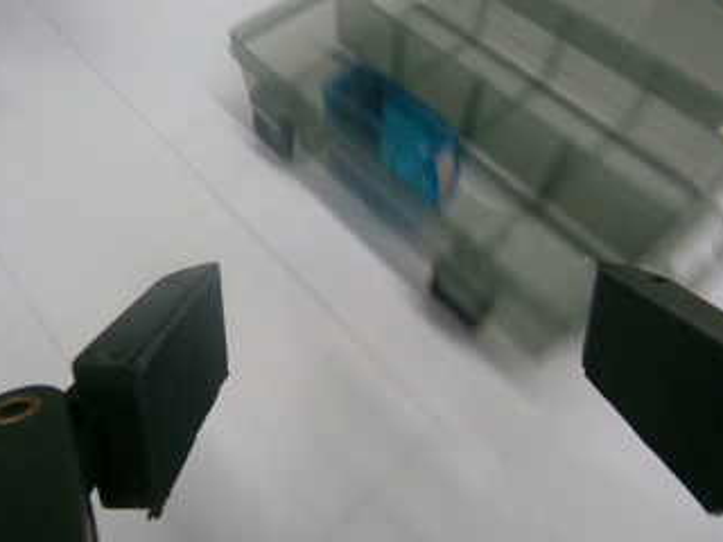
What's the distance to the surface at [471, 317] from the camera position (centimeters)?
19.3 centimeters
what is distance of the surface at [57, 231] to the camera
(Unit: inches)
8.8 inches
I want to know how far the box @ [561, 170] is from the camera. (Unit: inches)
8.4 inches
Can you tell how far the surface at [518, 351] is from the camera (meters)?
0.197 meters
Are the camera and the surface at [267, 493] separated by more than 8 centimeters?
yes
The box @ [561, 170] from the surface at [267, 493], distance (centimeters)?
17.6 centimeters
